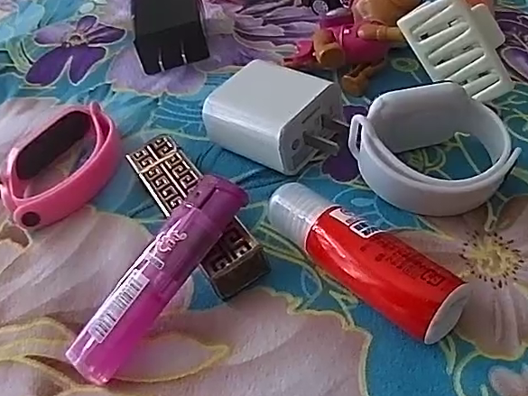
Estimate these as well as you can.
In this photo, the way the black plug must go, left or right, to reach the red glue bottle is right.
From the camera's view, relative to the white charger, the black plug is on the left.
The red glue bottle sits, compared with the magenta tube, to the right in the photo.
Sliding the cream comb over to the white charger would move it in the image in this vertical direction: down.
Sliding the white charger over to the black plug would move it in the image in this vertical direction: up.
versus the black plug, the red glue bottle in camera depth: closer
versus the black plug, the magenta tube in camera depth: closer
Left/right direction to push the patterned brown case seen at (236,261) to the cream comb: right.
